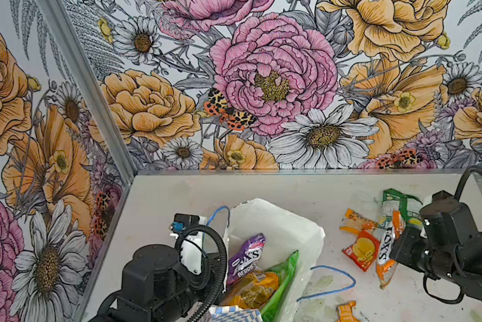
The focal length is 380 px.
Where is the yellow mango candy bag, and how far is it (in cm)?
(257, 287), 83.9 cm
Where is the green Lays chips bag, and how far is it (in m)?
(286, 271), 0.841 m
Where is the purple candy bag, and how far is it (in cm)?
(246, 258), 86.8 cm
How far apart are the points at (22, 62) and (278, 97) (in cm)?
58.3
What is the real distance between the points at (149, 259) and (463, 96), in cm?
95.9
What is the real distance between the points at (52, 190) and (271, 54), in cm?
61.3
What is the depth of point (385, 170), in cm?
128.6
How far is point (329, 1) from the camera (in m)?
0.874
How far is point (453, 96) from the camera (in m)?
1.066
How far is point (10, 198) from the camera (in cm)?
74.6
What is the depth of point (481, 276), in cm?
49.9
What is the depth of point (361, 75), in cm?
101.5
